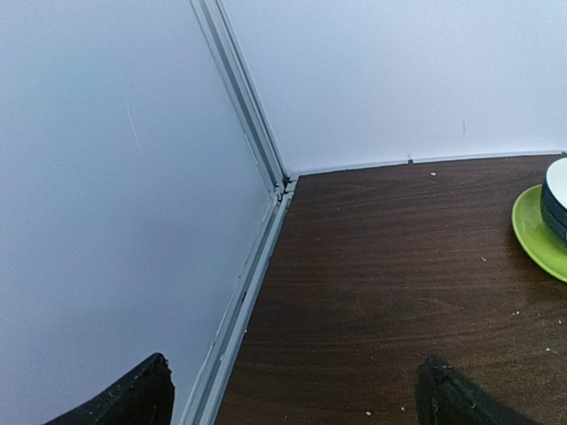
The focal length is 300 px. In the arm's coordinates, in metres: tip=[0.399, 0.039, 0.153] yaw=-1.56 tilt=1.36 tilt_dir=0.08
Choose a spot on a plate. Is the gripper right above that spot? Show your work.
Plate: pixel (538, 241)
Where the gripper would land: below the image
Gap right in the image ≈ 0.216 m
Gap up in the image ≈ 0.128 m
Image right, in the arm's axes = (cos(yaw), sin(yaw)) = (cos(-1.56), sin(-1.56)) = (0.011, -1.000)
Image up, in the arm's axes = (-sin(yaw), cos(yaw)) = (1.000, 0.011)
Move = gap right × image right + gap up × image up = 0.216 × (0.011, -1.000) + 0.128 × (1.000, 0.011) = (0.130, -0.215) m
New position = tip + move = (0.399, 0.039) + (0.130, -0.215) = (0.529, -0.176) m
Distance to move = √(0.130² + (-0.215)²) = 0.251 m
Lined up (within 0.02 m)? 0.251 ≥ 0.02, so no
